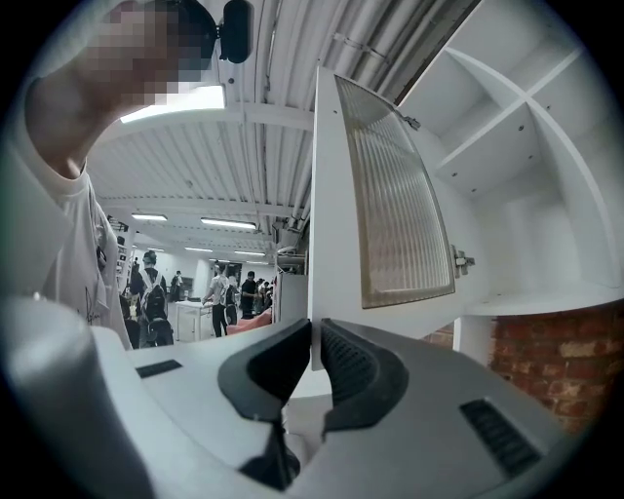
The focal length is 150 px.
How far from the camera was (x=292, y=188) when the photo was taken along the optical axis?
2463mm

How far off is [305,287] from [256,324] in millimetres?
1036

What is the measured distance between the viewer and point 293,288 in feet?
7.128

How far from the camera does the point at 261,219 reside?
10.947ft

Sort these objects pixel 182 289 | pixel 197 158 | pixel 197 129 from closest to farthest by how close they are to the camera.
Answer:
pixel 197 129, pixel 197 158, pixel 182 289

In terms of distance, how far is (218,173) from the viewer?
6.525 ft

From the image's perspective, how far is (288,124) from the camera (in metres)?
1.150

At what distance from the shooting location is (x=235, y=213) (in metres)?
2.965

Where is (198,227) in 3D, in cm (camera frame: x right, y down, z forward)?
(-293.5, -49.6, 318.5)

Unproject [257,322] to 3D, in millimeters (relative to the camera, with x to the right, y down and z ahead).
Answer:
(-924, 1254, 2211)

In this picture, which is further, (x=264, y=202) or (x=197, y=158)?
(x=264, y=202)

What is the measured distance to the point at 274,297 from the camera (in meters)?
2.279

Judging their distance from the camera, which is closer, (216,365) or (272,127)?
(216,365)

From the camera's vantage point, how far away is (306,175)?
5.222 ft

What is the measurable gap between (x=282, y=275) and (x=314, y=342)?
2160 millimetres

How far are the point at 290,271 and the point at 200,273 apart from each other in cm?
255.2

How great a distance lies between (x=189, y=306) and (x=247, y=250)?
6.273ft

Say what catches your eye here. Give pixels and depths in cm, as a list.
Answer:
- cabinet door (336,195): 13.8 cm
